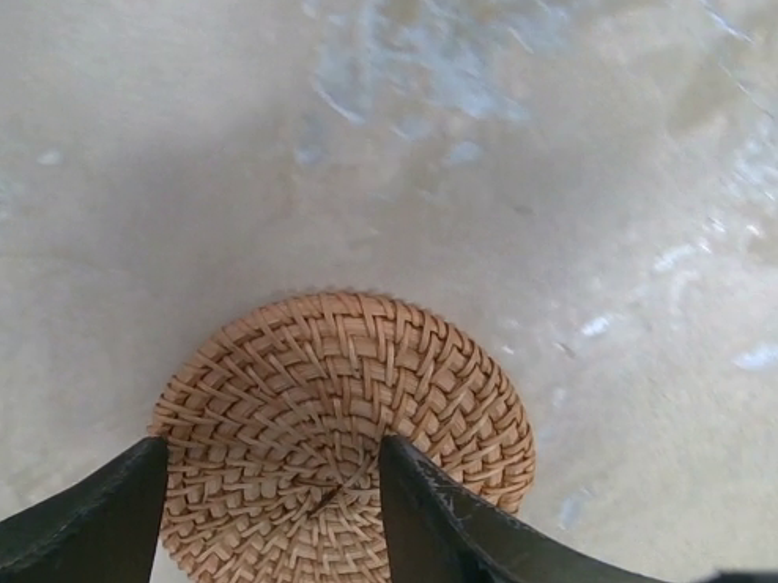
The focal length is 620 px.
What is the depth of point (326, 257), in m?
0.141
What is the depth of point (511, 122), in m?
0.129
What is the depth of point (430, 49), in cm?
12.5
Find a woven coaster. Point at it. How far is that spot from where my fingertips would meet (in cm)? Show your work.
Where the fingertips would meet: pixel (273, 452), depth ~ 14.8 cm
Woven coaster: pixel (276, 415), depth ~ 14.8 cm
Ahead = object depth - fingertip depth = 14.8 - 14.8 = 0.0 cm
Right of the fingertips ~ 0.1 cm
Down from the fingertips ~ -0.9 cm
Straight-line distance = sqrt(ahead**2 + right**2 + down**2) = sqrt(0.0**2 + 0.1**2 + (-0.9)**2) = 0.9 cm
